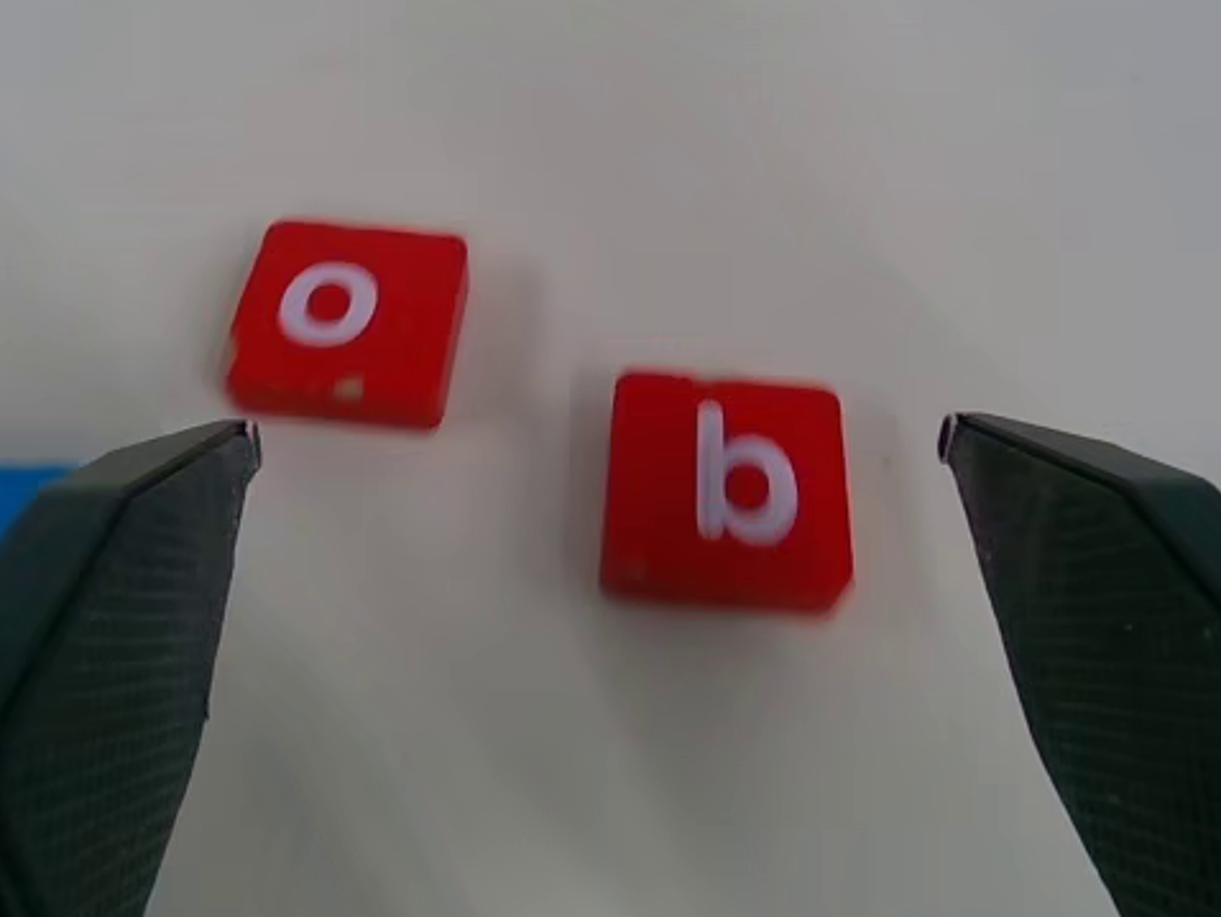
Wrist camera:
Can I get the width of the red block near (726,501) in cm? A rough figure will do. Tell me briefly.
That'd be about 3 cm.

